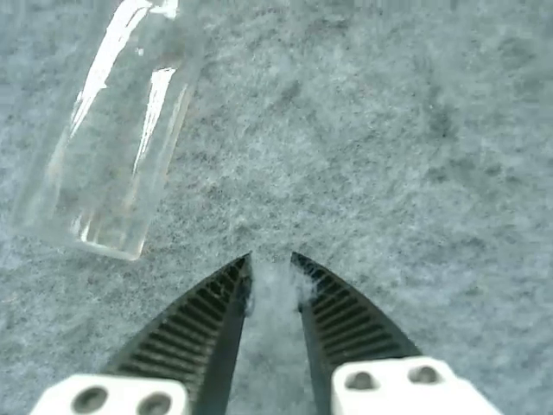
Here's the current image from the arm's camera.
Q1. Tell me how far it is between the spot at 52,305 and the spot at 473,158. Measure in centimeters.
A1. I'd say 17 centimeters.

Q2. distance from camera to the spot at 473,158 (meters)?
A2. The spot at 473,158 sits about 0.15 meters away.

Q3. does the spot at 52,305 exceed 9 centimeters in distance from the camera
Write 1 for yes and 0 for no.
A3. 1

